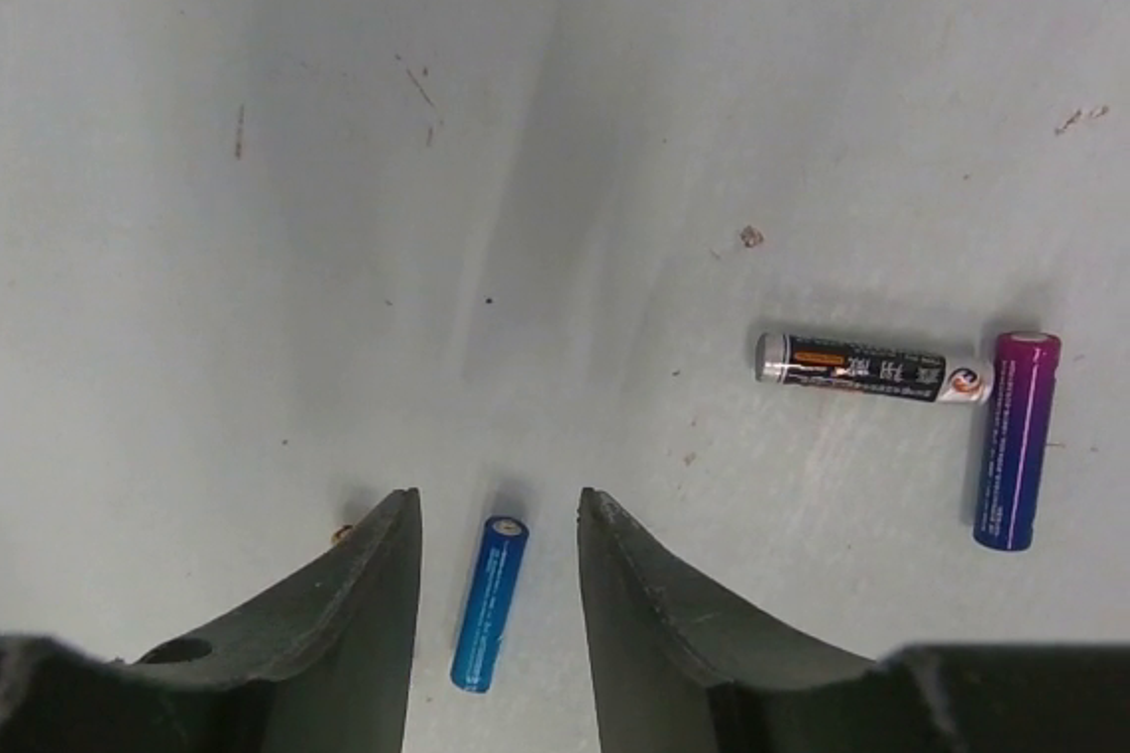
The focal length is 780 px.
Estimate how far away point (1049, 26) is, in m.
0.131
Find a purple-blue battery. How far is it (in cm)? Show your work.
Position in the image: (1025, 359)
Opposite edges: (1003, 550), (1030, 334)
Size in the image = sqrt((1030 - 1003)^2 + (550 - 334)^2) = 218 px
Real size ≈ 4.3 cm
Distance from the camera = focal length * real size / size in the image = 780 * 4.3 / 218 = 15.4 cm
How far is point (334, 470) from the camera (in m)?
0.179
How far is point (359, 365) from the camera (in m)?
0.170
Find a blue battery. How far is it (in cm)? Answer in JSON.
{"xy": [502, 547], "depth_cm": 17.0}
